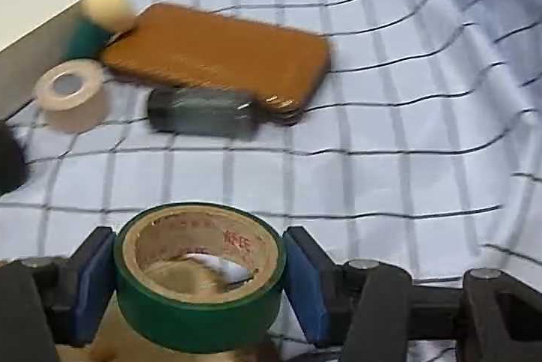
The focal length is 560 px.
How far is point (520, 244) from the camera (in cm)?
24.9
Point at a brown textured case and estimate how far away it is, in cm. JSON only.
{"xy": [177, 44], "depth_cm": 39.4}
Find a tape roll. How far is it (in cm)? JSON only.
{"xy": [185, 308], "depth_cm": 11.1}
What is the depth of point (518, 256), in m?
0.25
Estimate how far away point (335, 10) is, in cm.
43.2
